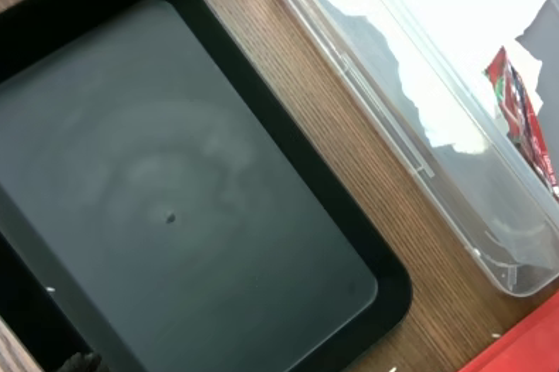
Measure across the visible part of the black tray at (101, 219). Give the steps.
Real size ≈ 20.3 cm
Edges: (0, 313), (279, 104)
Size in pixels = √((279 − 0)² + (313 − 104)²) = 349 px
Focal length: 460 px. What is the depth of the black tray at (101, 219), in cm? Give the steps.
Depth = focal length × real size / size in pixels = 460 × 20.3 / 349 = 26.8 cm
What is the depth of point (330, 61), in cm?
31.9
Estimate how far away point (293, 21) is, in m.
0.317
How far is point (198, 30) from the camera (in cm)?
30.1
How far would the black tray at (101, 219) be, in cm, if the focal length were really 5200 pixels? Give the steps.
Depth = focal length × real size / size in pixels = 5200 × 20.3 / 349 = 302.5 cm
